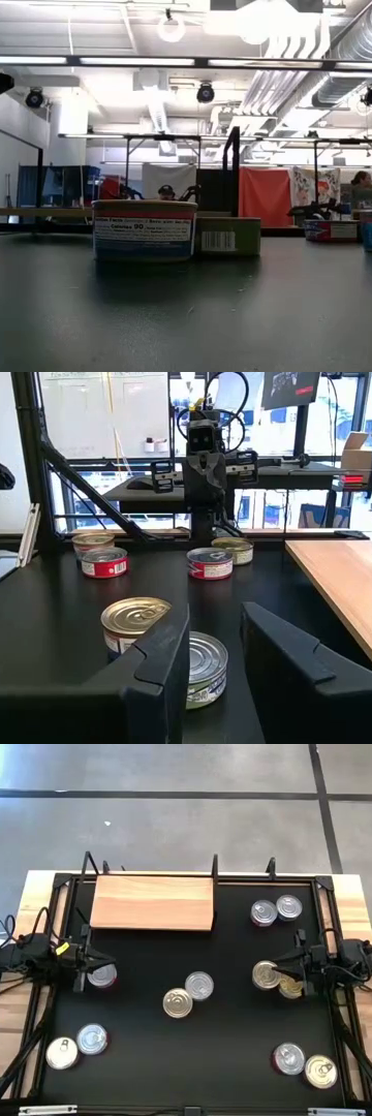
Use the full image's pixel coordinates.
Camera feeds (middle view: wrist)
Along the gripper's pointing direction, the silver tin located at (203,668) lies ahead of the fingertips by 7 in.
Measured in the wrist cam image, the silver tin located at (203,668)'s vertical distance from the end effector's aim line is 6 in down.
